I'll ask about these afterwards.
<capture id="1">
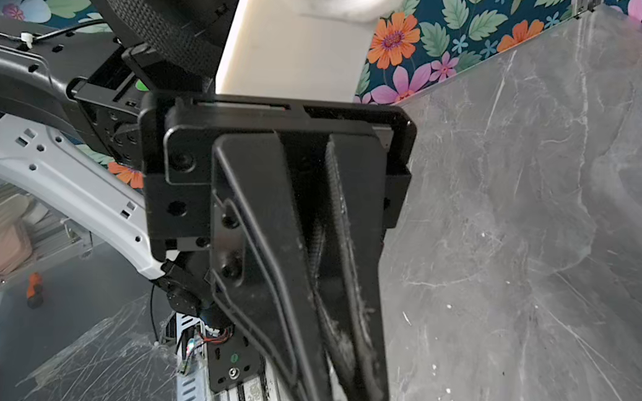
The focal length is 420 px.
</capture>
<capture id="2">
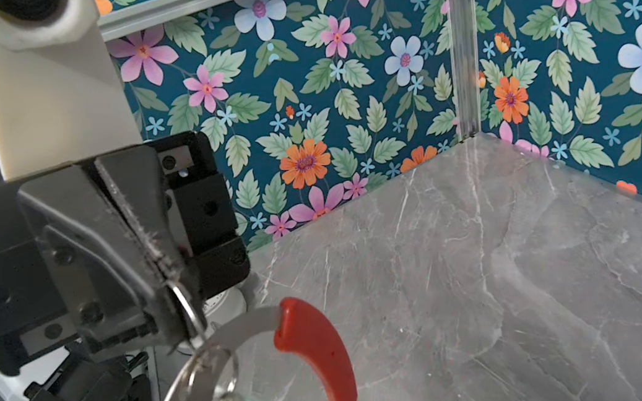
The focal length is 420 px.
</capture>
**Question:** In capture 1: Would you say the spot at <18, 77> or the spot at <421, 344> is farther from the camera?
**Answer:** spot at <421, 344>

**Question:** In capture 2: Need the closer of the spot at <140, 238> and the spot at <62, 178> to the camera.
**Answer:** spot at <140, 238>

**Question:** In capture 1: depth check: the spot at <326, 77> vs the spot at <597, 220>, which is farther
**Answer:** spot at <597, 220>

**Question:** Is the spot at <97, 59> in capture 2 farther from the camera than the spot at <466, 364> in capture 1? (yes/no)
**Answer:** No.

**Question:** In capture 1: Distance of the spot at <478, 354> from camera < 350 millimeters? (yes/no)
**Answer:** No.

